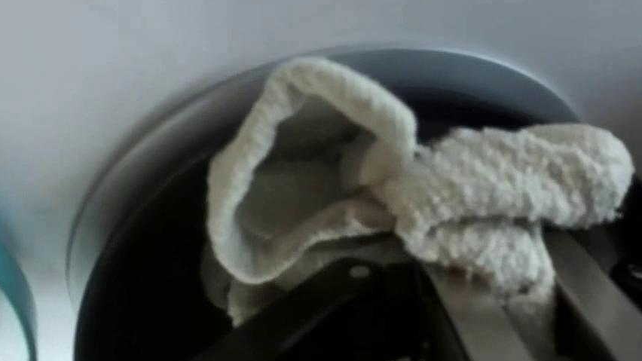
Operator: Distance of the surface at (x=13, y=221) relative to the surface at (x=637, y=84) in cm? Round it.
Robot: 17 centimeters
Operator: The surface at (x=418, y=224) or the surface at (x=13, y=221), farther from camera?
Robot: the surface at (x=13, y=221)
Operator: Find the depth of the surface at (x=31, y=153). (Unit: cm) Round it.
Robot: 14 centimeters
